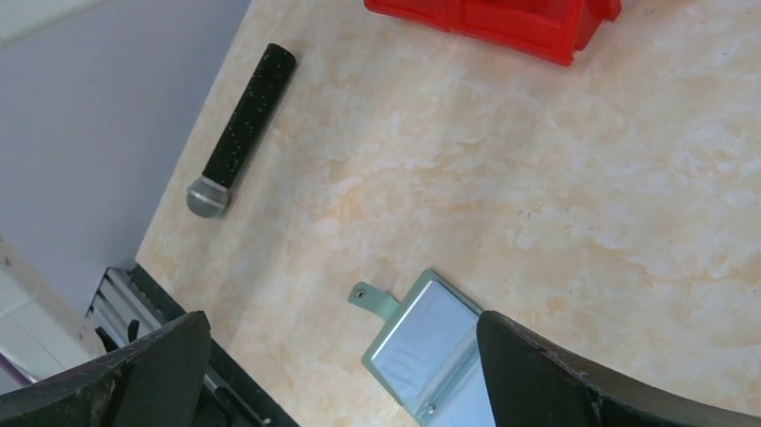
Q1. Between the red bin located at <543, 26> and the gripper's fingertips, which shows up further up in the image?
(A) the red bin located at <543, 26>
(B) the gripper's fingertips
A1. (A)

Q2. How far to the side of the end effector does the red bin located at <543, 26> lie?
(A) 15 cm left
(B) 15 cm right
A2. (B)

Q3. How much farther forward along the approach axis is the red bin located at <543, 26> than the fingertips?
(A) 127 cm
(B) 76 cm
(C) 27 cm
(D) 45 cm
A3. (C)

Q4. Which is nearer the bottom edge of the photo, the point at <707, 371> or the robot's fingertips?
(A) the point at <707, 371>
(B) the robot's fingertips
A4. (A)

